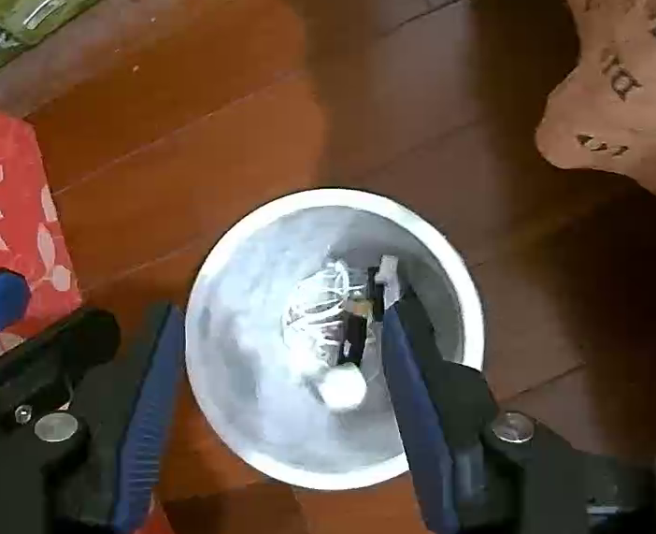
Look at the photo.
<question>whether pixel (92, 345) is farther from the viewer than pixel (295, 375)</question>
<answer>No</answer>
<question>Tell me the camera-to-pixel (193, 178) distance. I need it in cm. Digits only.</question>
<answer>57.0</answer>
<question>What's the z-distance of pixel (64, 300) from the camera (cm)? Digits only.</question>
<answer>54.3</answer>
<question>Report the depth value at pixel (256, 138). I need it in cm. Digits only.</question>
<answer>55.7</answer>
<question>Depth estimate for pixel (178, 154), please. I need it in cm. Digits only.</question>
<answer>57.7</answer>
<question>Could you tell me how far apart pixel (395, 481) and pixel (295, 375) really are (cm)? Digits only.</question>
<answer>13.8</answer>
